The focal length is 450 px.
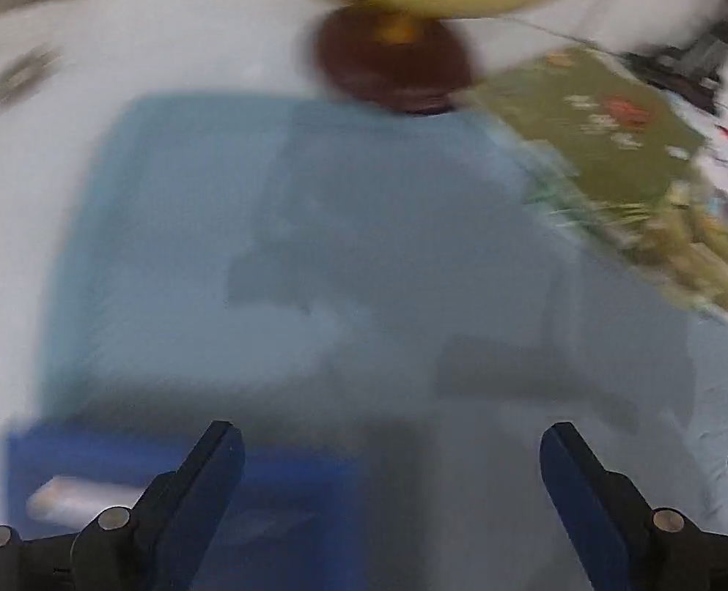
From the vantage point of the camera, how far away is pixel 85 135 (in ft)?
0.86

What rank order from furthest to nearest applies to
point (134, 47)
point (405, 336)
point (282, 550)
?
point (134, 47), point (405, 336), point (282, 550)

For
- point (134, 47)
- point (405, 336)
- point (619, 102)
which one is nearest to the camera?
point (405, 336)

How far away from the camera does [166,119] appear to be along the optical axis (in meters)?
0.27

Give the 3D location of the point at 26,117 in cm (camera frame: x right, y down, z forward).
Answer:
(-26.7, -14.1, 26.1)

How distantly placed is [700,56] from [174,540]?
1.890 ft

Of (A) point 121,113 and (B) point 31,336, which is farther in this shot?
(A) point 121,113

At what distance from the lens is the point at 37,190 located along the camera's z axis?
0.793 ft

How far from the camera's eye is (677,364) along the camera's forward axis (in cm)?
26.8

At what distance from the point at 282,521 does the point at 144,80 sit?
313 mm

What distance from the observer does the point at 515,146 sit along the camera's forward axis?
30.4cm

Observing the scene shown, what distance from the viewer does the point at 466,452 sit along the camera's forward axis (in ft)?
0.74

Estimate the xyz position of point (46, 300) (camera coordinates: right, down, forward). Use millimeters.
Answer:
(-189, 2, 219)

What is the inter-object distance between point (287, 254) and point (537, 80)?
0.873 feet

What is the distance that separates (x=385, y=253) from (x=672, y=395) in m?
0.23

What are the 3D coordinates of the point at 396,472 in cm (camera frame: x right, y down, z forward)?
(1.6, 9.0, 21.7)

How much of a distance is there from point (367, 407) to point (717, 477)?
27.7 centimetres

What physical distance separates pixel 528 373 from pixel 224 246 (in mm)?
188

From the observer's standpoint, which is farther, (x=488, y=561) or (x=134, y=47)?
(x=134, y=47)

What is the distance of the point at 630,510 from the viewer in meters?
0.07

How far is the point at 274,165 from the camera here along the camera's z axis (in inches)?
10.51

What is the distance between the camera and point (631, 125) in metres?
0.33

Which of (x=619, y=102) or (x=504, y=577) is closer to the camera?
(x=504, y=577)
